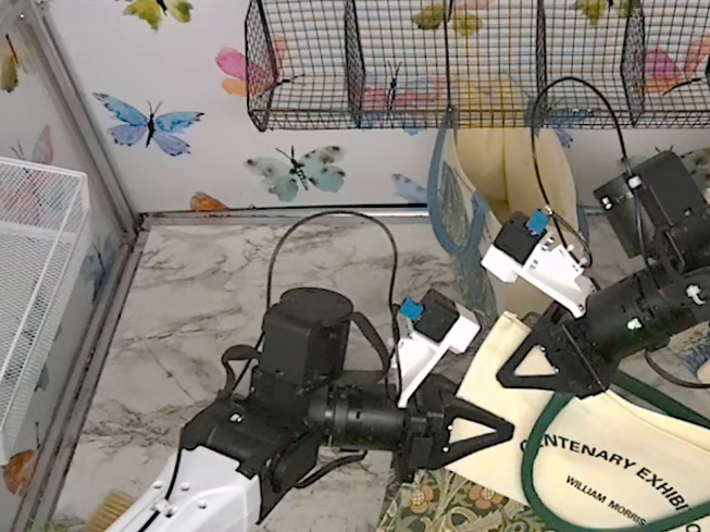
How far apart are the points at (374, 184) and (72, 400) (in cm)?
51.9
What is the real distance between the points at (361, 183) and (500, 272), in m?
0.654
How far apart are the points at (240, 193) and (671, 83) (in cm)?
65.6
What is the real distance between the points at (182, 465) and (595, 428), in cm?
32.5
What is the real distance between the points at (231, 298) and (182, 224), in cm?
19.6
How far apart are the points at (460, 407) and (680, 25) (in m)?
0.575
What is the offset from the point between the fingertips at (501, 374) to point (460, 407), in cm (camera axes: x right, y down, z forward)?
-3.5, 2.4, -3.4
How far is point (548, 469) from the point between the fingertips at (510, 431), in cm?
5.4
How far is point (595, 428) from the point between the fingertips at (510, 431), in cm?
7.5
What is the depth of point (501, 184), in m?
1.180
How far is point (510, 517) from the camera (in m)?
0.733
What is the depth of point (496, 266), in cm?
65.0
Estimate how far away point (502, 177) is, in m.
1.180
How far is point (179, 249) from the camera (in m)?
1.208
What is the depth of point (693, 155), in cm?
120.7
